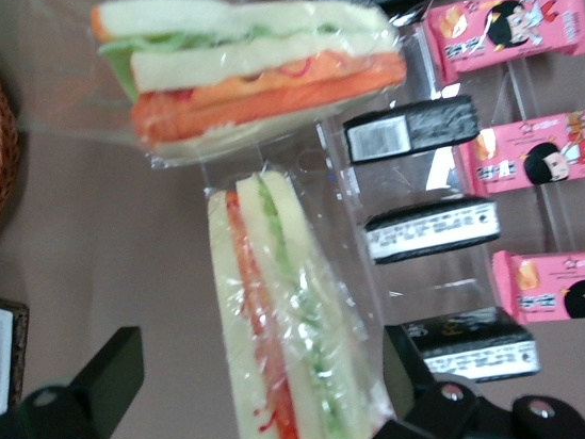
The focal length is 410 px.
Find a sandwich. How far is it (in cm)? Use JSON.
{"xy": [307, 388], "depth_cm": 14.9}
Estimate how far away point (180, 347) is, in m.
0.412
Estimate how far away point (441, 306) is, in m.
0.373
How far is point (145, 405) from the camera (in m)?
0.422
